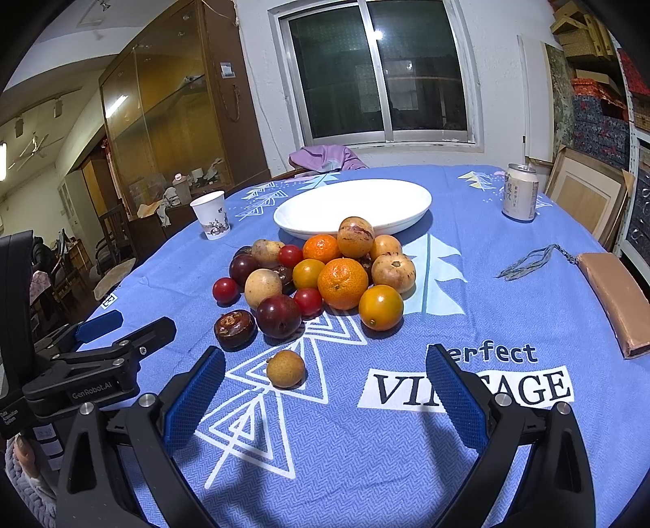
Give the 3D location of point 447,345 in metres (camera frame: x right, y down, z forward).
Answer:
(0.097, 0.055, 0.180)

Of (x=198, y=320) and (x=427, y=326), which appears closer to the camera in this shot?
(x=427, y=326)

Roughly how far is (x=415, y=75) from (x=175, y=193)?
1639mm

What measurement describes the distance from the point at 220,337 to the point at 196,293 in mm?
131

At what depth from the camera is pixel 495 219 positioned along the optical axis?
0.339m

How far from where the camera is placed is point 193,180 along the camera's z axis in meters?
1.542

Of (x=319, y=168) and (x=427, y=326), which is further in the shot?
(x=319, y=168)

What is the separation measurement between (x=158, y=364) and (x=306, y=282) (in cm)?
18.3

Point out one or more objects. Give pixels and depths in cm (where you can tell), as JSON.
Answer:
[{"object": "brown mangosteen", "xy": [235, 329], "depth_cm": 21.6}, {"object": "brown pouch", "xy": [613, 296]}, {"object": "drink can", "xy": [520, 191], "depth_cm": 29.5}, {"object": "small tan longan", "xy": [286, 368], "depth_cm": 17.0}, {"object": "empty white oval plate", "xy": [353, 205], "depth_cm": 45.0}]

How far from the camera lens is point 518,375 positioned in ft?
0.443

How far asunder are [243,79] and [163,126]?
1.967 ft

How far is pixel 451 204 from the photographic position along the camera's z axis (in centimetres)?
40.5

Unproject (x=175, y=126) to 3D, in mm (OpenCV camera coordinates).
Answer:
(-941, -937, 1140)

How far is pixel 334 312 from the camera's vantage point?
0.240 metres

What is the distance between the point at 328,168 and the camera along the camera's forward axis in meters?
1.188

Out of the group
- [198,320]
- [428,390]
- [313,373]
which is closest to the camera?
[428,390]

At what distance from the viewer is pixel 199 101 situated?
1.004 meters

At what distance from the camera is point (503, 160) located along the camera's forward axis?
110.8 cm
